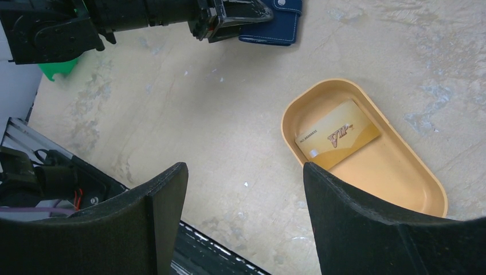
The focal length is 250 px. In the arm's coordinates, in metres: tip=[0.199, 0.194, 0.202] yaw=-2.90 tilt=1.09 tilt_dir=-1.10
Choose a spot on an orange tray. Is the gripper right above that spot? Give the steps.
Orange tray: at (383, 169)
Where the gripper would land: (306, 173)
Offset right in the image ≈ 0.090 m
Offset up in the image ≈ 0.003 m
Image right, in the arm's axes = (cos(yaw), sin(yaw)) = (cos(-2.90), sin(-2.90)) = (-0.971, -0.239)
Image up, in the arm's axes = (-sin(yaw), cos(yaw)) = (0.239, -0.971)
Move = offset right × image right + offset up × image up = 0.090 × (-0.971, -0.239) + 0.003 × (0.239, -0.971) = (-0.087, -0.024) m
Target = tip + move = (0.199, 0.194) + (-0.087, -0.024) = (0.112, 0.170) m
Length of the move = √((-0.087)² + (-0.024)²) = 0.090 m
Lined up (within 0.02 m)? 0.090 ≥ 0.02, so no
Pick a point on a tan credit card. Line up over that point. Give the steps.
Tan credit card: at (345, 130)
Where the gripper would land: (306, 173)
Offset right in the image ≈ 0.051 m
Offset up in the image ≈ 0.050 m
Image right, in the arm's axes = (cos(yaw), sin(yaw)) = (cos(-2.90), sin(-2.90)) = (-0.971, -0.239)
Image up, in the arm's axes = (-sin(yaw), cos(yaw)) = (0.239, -0.971)
Move = offset right × image right + offset up × image up = 0.051 × (-0.971, -0.239) + 0.050 × (0.239, -0.971) = (-0.038, -0.061) m
Target = tip + move = (0.199, 0.194) + (-0.038, -0.061) = (0.161, 0.133) m
Length of the move = √((-0.038)² + (-0.061)²) = 0.072 m
Already lined up (within 0.02 m)? 0.072 ≥ 0.02, so no
